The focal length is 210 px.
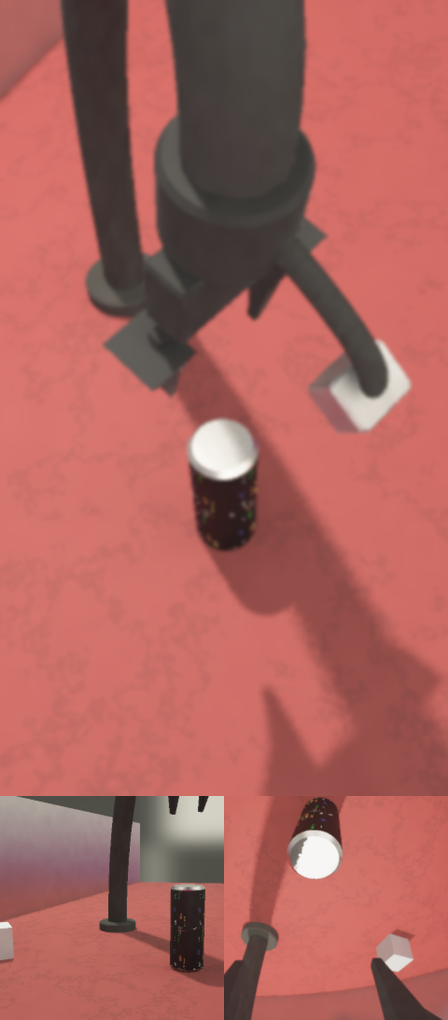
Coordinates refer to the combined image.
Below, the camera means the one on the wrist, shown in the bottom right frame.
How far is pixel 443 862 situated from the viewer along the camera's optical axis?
1.125 feet

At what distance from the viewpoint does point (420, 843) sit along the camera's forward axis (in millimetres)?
319

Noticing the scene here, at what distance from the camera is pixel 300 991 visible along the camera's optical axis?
2.283ft

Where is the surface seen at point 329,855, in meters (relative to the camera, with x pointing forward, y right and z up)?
(0.187, -0.005, 0.047)

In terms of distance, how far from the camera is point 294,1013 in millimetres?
669

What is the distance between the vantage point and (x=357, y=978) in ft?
2.039

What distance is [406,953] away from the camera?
1.474ft

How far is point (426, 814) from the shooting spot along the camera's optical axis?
0.933 ft

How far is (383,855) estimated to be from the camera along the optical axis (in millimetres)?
337

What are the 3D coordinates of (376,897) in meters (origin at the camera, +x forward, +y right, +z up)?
(0.398, 0.078, 0.019)

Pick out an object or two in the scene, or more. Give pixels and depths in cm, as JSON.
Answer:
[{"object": "cube", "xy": [394, 952], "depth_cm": 43.7}, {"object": "can", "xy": [317, 840], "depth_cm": 17.6}]
